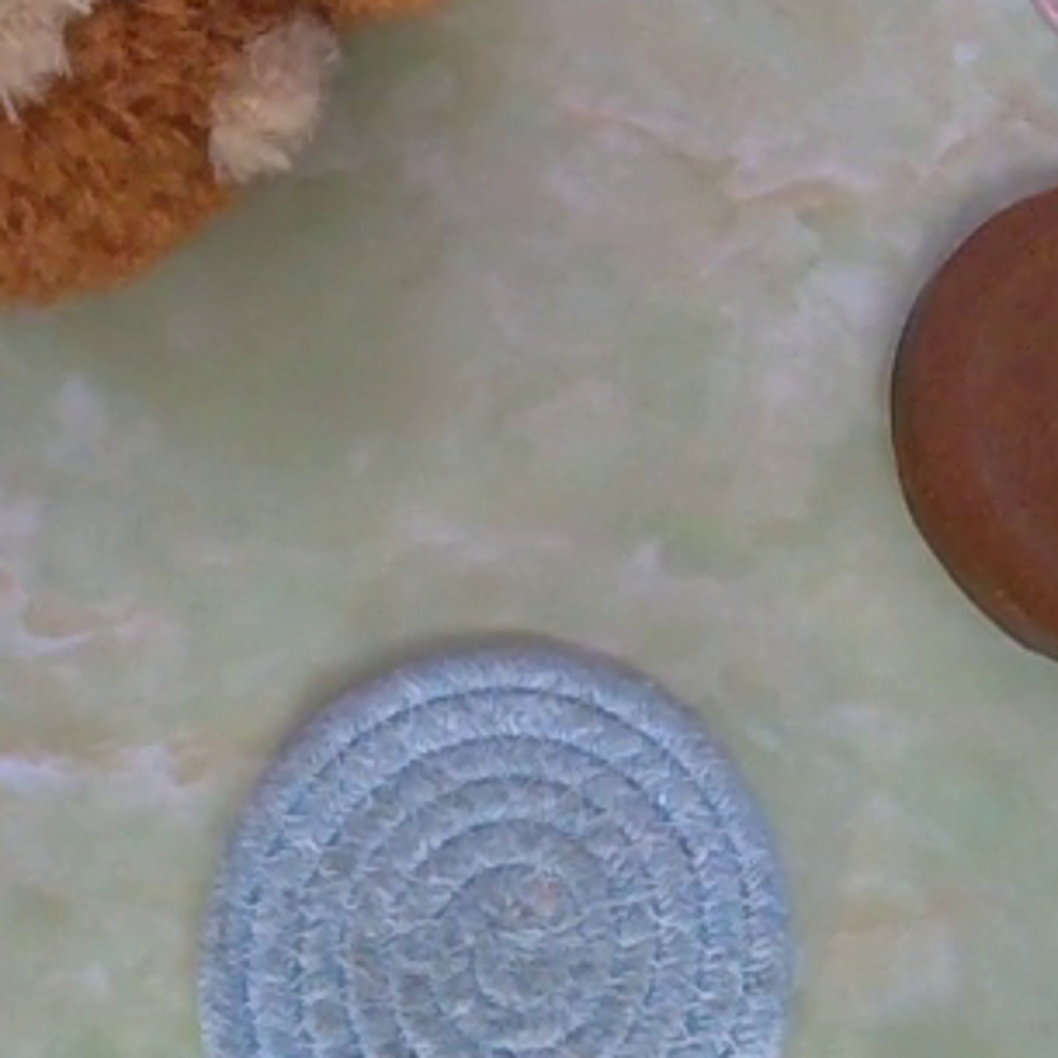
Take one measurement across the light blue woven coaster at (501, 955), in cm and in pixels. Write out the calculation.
Real size ≈ 10.2 cm
Edges: (206, 955), (789, 955)
Size in the image = 789 - 206 = 583 px
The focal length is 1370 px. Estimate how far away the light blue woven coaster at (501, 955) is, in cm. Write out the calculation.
Distance from the camera = focal length × real size / size in the image = 1370 × 10.2 / 583 = 24.0 cm
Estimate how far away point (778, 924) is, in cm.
24.3
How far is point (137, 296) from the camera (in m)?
0.277
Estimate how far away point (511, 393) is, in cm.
27.7
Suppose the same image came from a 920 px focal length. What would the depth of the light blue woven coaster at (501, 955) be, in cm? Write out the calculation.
Distance from the camera = focal length × real size / size in the image = 920 × 10.2 / 583 = 16.1 cm
